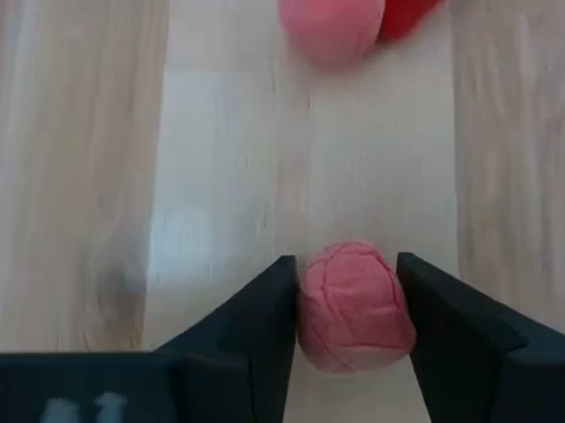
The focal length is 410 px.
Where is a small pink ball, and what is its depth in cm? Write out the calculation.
Location: (330, 1)
Endpoints: (281, 20), (381, 20)
Span in the image = 381 - 281 = 100 px
True span ≈ 2.7 cm
Distance from the camera = focal length × true span / span in the image = 410 × 2.7 / 100 = 11.1 cm
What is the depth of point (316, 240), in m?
0.116
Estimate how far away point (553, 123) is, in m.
0.124
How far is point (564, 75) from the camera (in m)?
0.126
